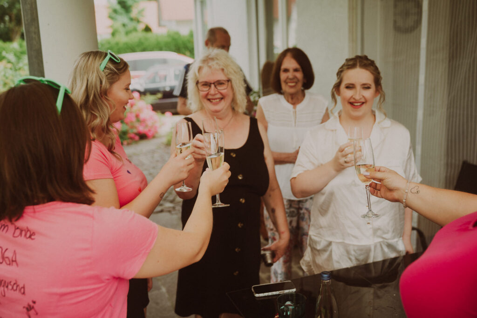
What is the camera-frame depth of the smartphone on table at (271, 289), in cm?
187.8
